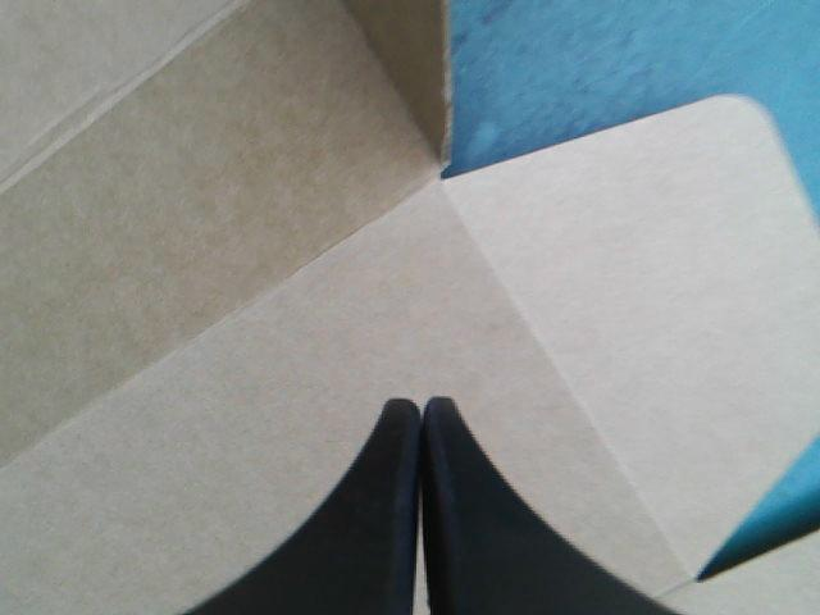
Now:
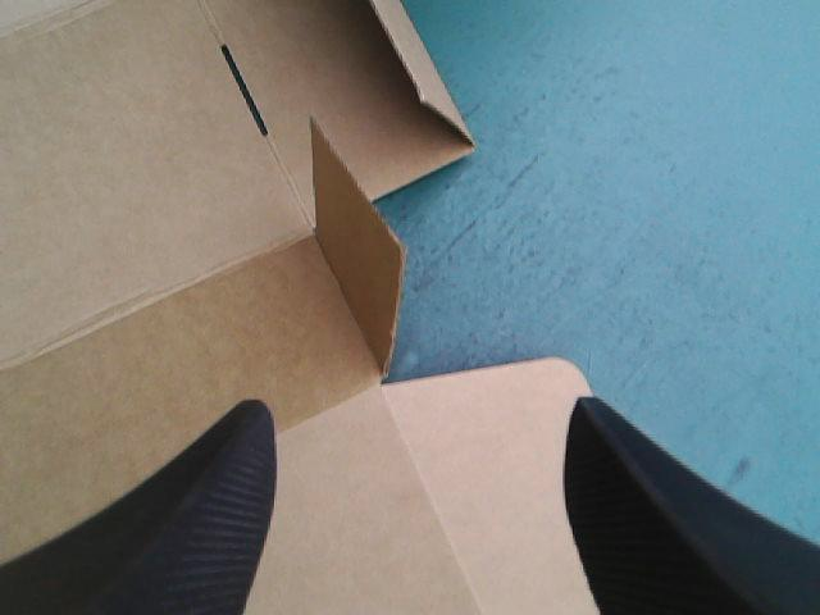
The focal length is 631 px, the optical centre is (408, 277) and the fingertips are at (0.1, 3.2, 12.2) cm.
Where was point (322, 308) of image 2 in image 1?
[341, 74]
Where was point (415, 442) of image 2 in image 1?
[501, 254]
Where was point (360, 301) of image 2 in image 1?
[394, 51]
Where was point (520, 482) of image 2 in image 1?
[663, 286]
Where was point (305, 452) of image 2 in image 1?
[346, 286]
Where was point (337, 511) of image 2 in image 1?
[403, 354]
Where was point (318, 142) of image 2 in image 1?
out of view
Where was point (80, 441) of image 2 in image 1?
[61, 303]
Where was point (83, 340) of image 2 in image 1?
[39, 171]
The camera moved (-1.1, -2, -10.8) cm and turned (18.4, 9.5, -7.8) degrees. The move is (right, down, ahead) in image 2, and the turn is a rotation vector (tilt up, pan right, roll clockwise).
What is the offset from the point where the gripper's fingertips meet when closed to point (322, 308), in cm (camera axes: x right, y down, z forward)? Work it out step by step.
In image 1: (341, 74)
Lens distortion: small
Without the rotation = (341, 74) rotated by (-18.4, -9.5, 7.8) degrees = (252, 266)
Shift in x = 252 − 322 = -70 px
Pixels from centre = 252 − 408 = -156 px
Depth = (focal length × move right − pixels from centre × move ahead) / shift = (631 × (-1.1) − (-156) × (-10.8)) / (-70) = (-694.1 − 1684.8) / (-70) = -2378.9 / (-70) = 34.0 cm
Right of the camera = (x − centre x) × depth / focal length = (322 − 408) × 34.0 / 631 = -4.6 cm
Down from the camera = (y − centre y) × depth / focal length = (308 − 277) × 34.0 / 631 = 1.7 cm
Offset = (right, down, depth) − fingertips = (-4.6, 1.7, 34.0) − (0.1, 3.2, 12.2) = (-4.7, -1.5, 21.8) cm
Between the fingers? no
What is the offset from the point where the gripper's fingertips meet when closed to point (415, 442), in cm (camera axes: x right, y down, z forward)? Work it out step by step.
In image 1: (501, 254)
Lens distortion: small
Without the rotation = (501, 254) rotated by (-18.4, -9.5, 7.8) degrees = (385, 467)
Shift in x = 385 − 415 = -30 px
Pixels from centre = 385 − 408 = -23 px
Depth = (focal length × move right − pixels from centre × move ahead) / shift = (631 × (-1.1) − (-23) × (-10.8)) / (-30) = (-694.1 − 248.4) / (-30) = -942.5 / (-30) = 31.4 cm
Right of the camera = (x − centre x) × depth / focal length = (415 − 408) × 31.4 / 631 = 0.3 cm
Down from the camera = (y − centre y) × depth / focal length = (442 − 277) × 31.4 / 631 = 8.2 cm
Offset = (right, down, depth) − fingertips = (0.3, 8.2, 31.4) − (0.1, 3.2, 12.2) = (0.2, 5.0, 19.2) cm
Between the fingers? no
